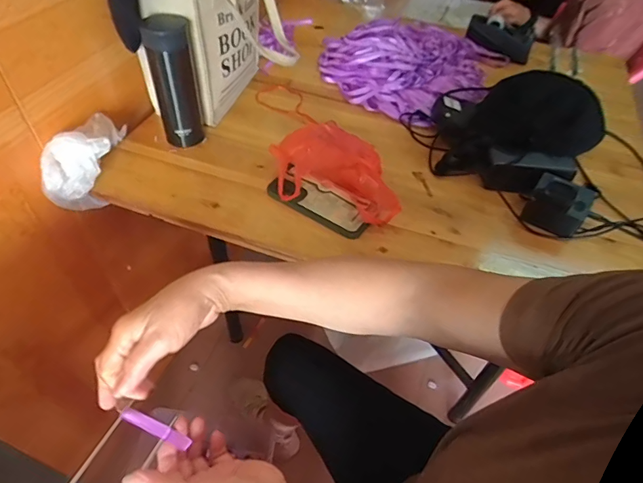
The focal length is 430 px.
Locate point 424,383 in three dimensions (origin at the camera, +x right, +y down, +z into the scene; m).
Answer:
(0.304, 0.418, 1.259)

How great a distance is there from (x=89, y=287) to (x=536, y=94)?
0.880 m

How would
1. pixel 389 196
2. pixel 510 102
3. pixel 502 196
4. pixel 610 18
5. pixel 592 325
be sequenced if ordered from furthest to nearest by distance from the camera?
1. pixel 610 18
2. pixel 510 102
3. pixel 502 196
4. pixel 389 196
5. pixel 592 325

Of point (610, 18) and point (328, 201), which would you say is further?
point (610, 18)

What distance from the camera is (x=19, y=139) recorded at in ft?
1.937

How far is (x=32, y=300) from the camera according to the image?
0.691 meters

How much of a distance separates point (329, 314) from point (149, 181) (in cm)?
39.5

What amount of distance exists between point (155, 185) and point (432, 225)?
0.423 m

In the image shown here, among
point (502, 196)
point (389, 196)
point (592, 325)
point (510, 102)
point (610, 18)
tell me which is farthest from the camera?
point (610, 18)

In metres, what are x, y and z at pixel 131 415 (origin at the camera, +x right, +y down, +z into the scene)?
(-0.180, 0.164, 0.405)

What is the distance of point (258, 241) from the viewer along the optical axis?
602 mm

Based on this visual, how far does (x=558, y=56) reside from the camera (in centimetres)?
103.1

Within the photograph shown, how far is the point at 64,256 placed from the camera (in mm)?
732

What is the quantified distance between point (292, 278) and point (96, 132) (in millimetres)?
470

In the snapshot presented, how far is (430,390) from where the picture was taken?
125.9 centimetres

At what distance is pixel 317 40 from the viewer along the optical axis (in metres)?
1.012

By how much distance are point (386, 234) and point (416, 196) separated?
0.098m

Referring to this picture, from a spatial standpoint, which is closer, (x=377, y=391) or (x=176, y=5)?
(x=176, y=5)

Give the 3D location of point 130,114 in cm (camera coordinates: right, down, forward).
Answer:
(-34.5, -23.0, 77.5)

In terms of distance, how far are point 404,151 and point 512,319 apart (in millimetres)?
500

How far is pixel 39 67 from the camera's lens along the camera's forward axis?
58.4 centimetres

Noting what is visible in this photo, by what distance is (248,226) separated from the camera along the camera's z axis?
61.2cm

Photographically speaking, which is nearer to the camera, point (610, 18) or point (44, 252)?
point (44, 252)
